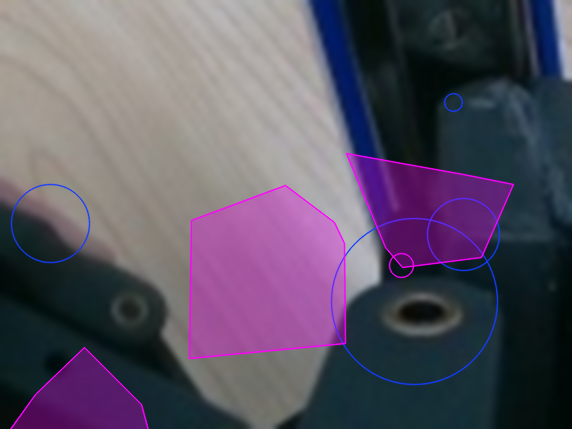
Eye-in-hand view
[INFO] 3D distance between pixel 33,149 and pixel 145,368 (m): 0.122
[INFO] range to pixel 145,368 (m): 0.132
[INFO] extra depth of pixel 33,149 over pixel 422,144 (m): 0.129
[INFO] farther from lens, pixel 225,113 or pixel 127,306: pixel 225,113
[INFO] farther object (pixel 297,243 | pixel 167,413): pixel 297,243
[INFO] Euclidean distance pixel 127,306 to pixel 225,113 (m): 0.104
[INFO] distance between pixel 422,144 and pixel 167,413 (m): 0.048
